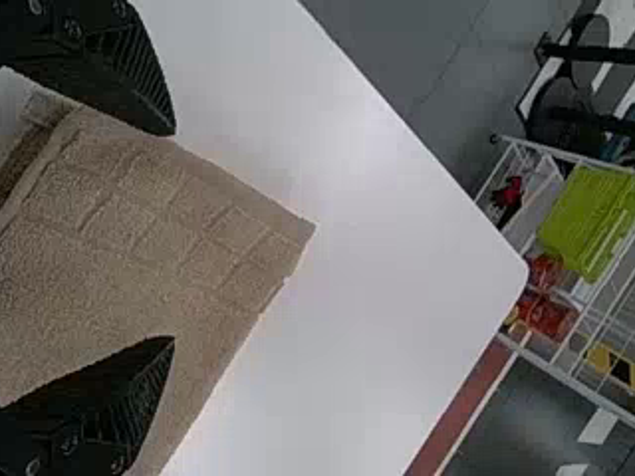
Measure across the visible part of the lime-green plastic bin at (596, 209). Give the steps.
Actual span ≈ 34.7 cm
Opposite edges: (564, 265), (617, 172)
Span in pixels = √((617 − 564)² + (265 − 172)²) = 107 px
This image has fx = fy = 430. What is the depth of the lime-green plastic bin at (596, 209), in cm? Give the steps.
Distance = focal length × actual span ÷ span in pixels = 430 × 34.7 ÷ 107 = 139.4 cm
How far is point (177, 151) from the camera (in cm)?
21.7
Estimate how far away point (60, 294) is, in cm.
21.5
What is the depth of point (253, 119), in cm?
24.9
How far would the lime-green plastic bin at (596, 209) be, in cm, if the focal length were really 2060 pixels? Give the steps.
Distance = focal length × actual span ÷ span in pixels = 2060 × 34.7 ÷ 107 = 668.1 cm
